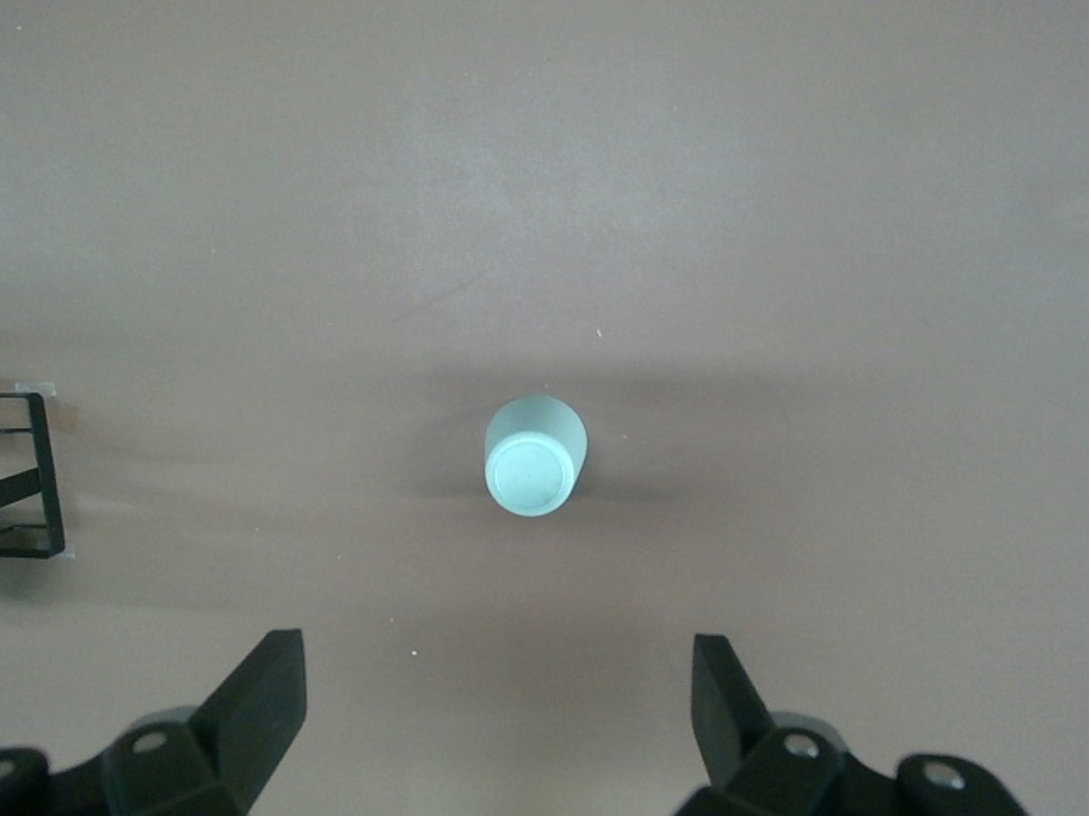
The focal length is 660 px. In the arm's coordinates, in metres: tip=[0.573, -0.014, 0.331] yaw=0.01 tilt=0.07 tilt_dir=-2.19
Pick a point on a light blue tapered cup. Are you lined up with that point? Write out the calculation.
Light blue tapered cup: at (535, 441)
Spot straight below the gripper: (543, 438)
Error right in the picture ≈ -0.004 m
Error up in the picture ≈ -0.001 m
Picture right, in the arm's axes = (cos(yaw), sin(yaw)) = (cos(0.01), sin(0.01)) = (1.000, 0.010)
Picture up, in the arm's axes = (-sin(yaw), cos(yaw)) = (-0.010, 1.000)
Move = error right × picture right + error up × picture up = -0.004 × (1.000, 0.010) + (-0.001) × (-0.010, 1.000) = (-0.004, -0.001) m
Goal = tip + move = (0.573, -0.014) + (-0.004, -0.001) = (0.569, -0.015) m
Length of the move = √((-0.004)² + (-0.001)²) = 0.004 m
Lined up (within 0.02 m)? 0.004 < 0.02, so yes
